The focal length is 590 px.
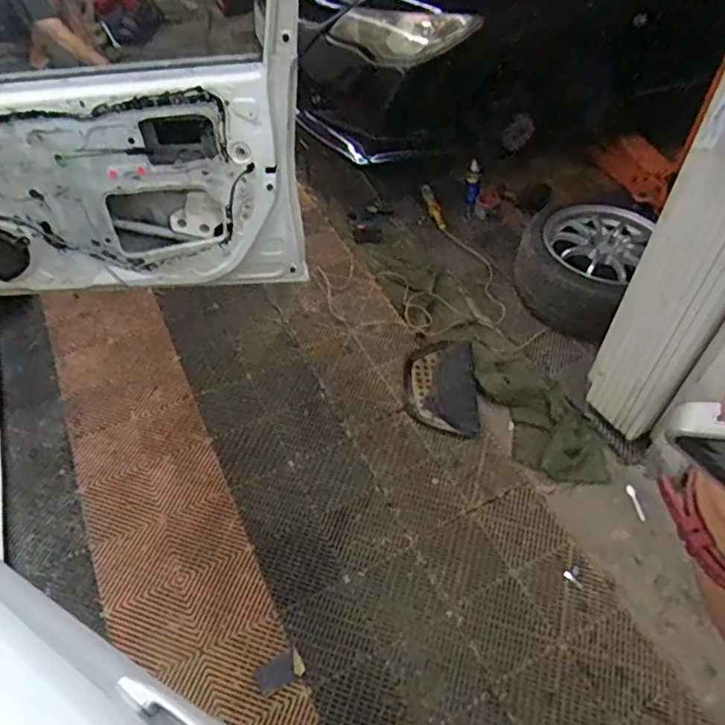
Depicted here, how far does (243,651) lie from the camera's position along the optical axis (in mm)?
1447

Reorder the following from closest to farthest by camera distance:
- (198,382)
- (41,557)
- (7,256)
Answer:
1. (41,557)
2. (7,256)
3. (198,382)

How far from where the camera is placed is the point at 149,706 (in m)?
0.616

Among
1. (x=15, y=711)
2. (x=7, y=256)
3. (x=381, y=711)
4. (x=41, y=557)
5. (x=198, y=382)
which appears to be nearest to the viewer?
(x=15, y=711)

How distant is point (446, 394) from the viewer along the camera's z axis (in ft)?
6.398

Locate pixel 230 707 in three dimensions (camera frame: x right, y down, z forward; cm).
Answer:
(-30.3, 79.2, 135.6)

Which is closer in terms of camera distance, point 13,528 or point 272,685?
point 272,685

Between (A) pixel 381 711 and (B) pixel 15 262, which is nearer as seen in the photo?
(A) pixel 381 711

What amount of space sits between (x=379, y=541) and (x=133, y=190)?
47.40 inches

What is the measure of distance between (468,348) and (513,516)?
26.23 inches

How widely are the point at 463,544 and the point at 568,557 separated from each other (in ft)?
0.913

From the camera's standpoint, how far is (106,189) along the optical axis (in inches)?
65.04

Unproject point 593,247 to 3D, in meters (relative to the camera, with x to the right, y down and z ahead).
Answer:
(0.793, -0.395, 2.028)

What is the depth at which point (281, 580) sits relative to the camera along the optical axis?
5.167 ft

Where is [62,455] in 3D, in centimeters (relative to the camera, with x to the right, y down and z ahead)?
(-94.2, 29.3, 185.5)

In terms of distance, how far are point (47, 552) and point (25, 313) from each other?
923mm

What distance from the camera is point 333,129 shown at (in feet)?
8.167

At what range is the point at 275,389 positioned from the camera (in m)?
1.997

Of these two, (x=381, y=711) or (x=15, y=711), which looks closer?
(x=15, y=711)

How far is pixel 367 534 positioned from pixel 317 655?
333 mm

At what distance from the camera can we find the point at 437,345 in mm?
2128

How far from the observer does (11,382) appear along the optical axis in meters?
1.959

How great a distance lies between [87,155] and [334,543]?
1.242 metres
